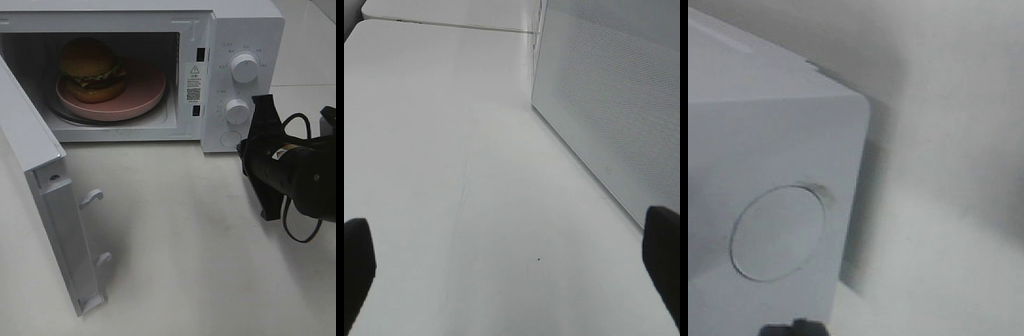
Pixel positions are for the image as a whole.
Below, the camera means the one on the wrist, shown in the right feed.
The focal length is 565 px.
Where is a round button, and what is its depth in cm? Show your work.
Location: (778, 231)
Opposite edges: (739, 272), (816, 195)
Size in pixels = √((816 - 739)² + (272 - 195)²) = 109 px
Real size ≈ 3.5 cm
Depth = focal length · real size / size in pixels = 565 · 3.5 / 109 = 18.1 cm
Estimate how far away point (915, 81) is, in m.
0.183
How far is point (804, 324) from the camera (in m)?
0.115
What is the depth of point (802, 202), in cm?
17.8
